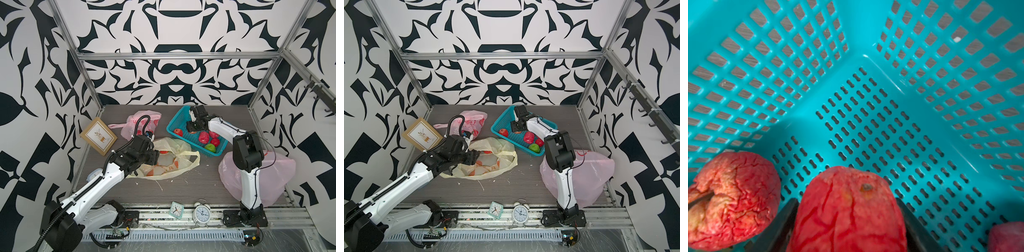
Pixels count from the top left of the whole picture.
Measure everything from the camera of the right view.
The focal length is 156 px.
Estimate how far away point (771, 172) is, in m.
0.137
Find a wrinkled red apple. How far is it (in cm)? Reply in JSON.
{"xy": [847, 217], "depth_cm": 6.6}
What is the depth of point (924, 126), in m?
0.152
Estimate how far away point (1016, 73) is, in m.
0.086
